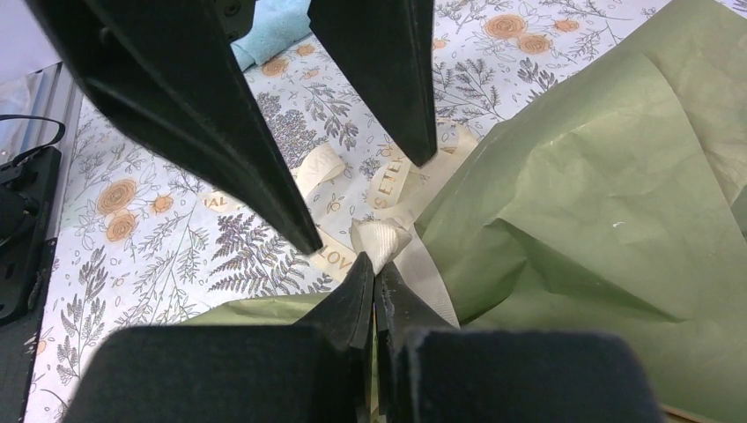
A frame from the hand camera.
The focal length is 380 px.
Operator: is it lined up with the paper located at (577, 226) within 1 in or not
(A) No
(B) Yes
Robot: A
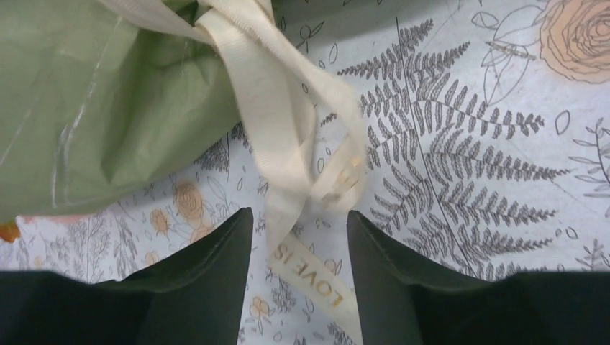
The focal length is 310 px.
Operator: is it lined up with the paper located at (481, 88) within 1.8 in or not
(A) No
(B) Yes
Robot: A
